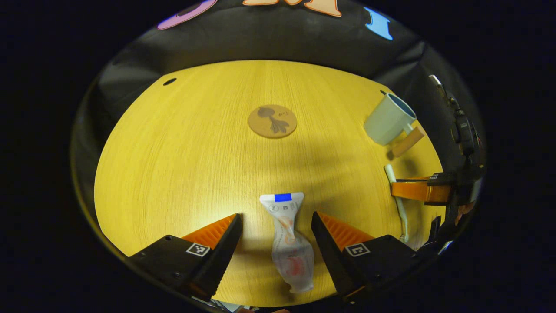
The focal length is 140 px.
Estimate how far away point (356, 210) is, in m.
0.163
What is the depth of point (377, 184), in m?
0.185
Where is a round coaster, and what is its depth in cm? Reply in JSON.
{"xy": [273, 121], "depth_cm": 22.6}
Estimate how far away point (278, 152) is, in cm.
20.1
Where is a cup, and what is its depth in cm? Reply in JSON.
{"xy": [391, 118], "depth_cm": 16.8}
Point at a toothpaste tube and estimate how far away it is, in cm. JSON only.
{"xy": [292, 249], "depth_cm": 11.9}
